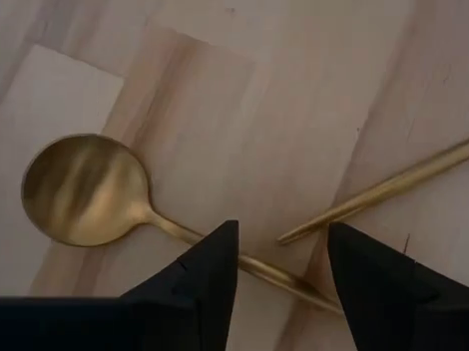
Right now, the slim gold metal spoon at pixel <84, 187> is 7.8cm from the gripper tips.
